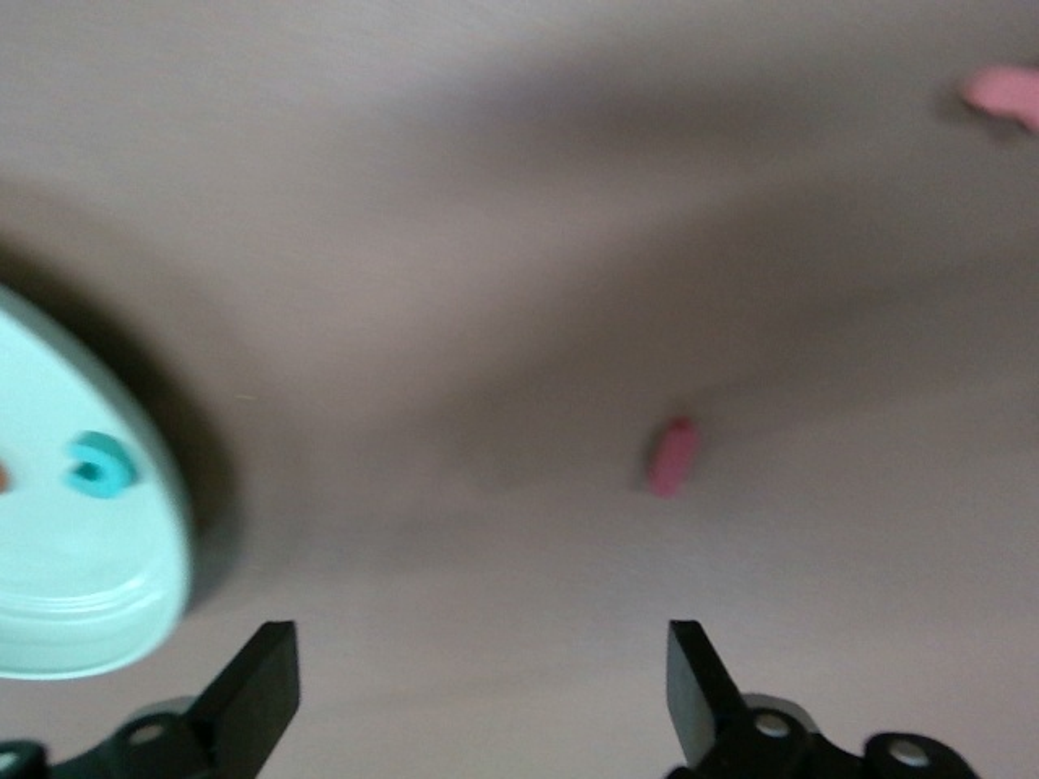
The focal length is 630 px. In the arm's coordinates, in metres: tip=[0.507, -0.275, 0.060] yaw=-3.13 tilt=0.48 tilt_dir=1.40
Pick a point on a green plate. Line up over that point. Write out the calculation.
Green plate: at (94, 531)
Going straight down, the gripper lands at: (511, 472)
Error right in the image ~ -0.161 m
Error up in the image ~ -0.028 m
Image right, in the arm's axes = (cos(yaw), sin(yaw)) = (cos(-3.13), sin(-3.13)) = (-1.000, -0.012)
Image up, in the arm's axes = (-sin(yaw), cos(yaw)) = (0.012, -1.000)
Move = error right * image right + error up * image up = -0.161 * (-1.000, -0.012) + (-0.028) * (0.012, -1.000) = (0.161, 0.030) m
New position = tip + move = (0.507, -0.275) + (0.161, 0.030) = (0.668, -0.245) m
Distance to move = sqrt(0.161**2 + 0.030**2) = 0.164 m
Lined up already (within 0.02 m)? 0.164 >= 0.02, so no
